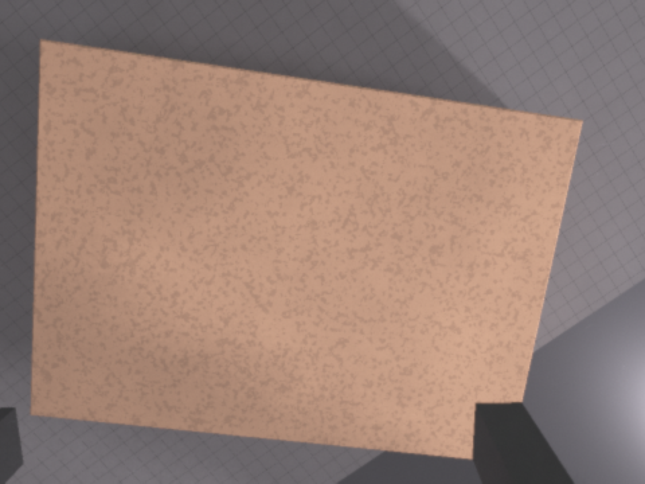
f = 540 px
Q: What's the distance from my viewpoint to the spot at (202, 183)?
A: Approx. 21.6 cm
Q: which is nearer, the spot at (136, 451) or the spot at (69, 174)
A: The spot at (69, 174)
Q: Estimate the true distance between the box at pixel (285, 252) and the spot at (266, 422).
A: Approx. 7.6 cm
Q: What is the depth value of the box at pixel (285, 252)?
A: Approx. 22.1 cm
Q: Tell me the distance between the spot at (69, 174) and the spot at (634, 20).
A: Approx. 27.3 cm
